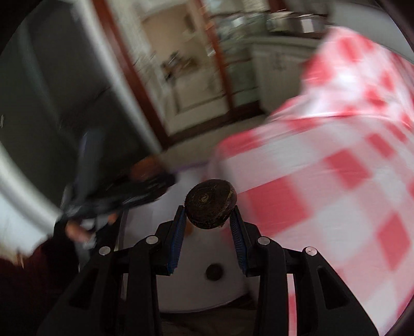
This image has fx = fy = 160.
How far is the red-and-white checked cloth at (336, 168) from me, looking through this camera? Use a full sentence. Answer: In this image, the depth of the red-and-white checked cloth at (336, 168) is roughly 145 mm.
Compute the norm of the vector from pixel (248, 115) to the red-and-white checked cloth at (336, 168). Reply in plain English. Answer: Straight-line distance, pixel (248, 115) to the red-and-white checked cloth at (336, 168): 1536 mm.
the depth at pixel (276, 137)? Tell me briefly. Answer: The range from the camera to pixel (276, 137) is 207 mm.
So how far away from us is pixel (208, 232) in this picture? Use a full sentence. Answer: As far as I can tell, pixel (208, 232) is 374 mm from the camera.
How far is pixel (207, 285) from pixel (101, 62)? Use a full sentence. Answer: The vector from pixel (207, 285) to pixel (101, 62) has a length of 1439 mm.
